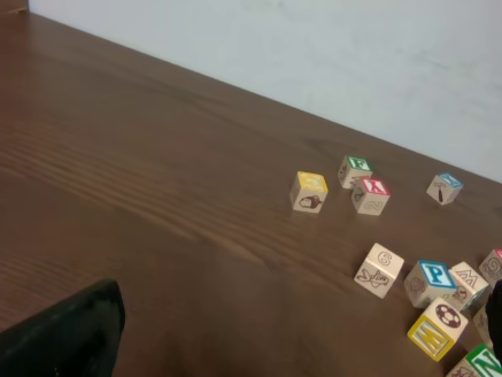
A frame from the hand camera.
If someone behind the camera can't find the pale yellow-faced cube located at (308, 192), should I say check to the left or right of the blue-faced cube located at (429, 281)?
Left

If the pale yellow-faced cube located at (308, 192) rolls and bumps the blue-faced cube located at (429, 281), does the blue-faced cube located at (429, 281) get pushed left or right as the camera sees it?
Right

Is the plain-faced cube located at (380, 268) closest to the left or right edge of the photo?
Right

